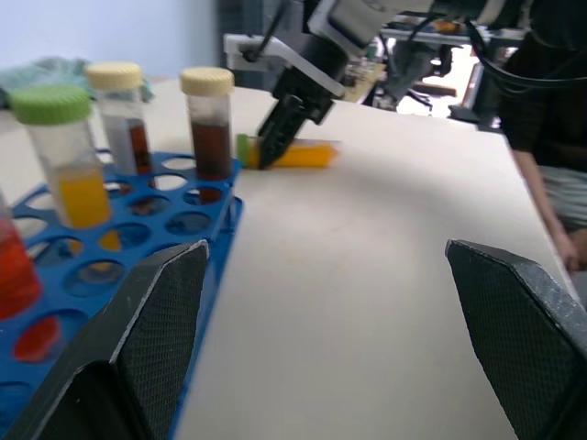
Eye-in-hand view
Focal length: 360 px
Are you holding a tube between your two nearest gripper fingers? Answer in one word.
No

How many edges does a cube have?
A cube has 12 edges.

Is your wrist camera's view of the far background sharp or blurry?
Blurry and out of focus

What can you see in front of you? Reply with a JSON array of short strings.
["blue tube rack", "capped tubes", "white table", "robot arm", "black gripper fingers", "bunched cloth"]

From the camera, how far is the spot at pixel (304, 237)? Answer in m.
around 0.288 meters

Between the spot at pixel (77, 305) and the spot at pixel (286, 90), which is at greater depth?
the spot at pixel (286, 90)

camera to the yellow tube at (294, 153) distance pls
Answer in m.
around 0.383 meters

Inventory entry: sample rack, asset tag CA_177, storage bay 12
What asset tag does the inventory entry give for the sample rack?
CA_177

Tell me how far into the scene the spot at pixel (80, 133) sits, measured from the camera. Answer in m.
around 0.184 meters

